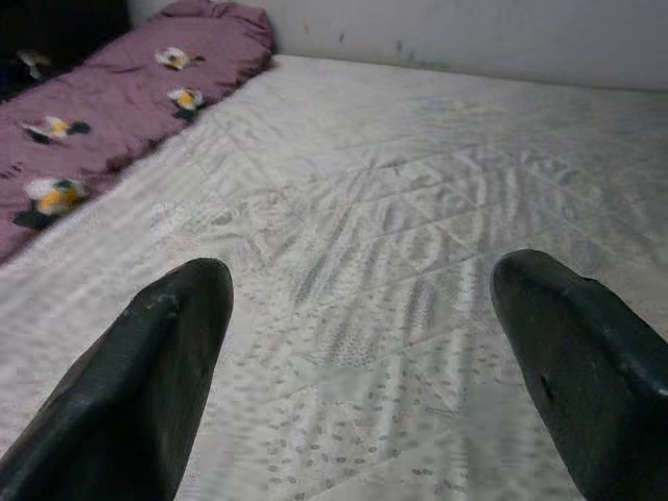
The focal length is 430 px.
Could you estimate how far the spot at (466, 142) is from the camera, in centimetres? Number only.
92.3
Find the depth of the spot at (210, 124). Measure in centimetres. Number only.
98.9
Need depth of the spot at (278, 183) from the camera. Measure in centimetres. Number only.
78.5
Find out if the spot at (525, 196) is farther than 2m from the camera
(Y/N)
N
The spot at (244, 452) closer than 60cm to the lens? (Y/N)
Y
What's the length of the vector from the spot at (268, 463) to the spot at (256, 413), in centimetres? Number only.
5.3
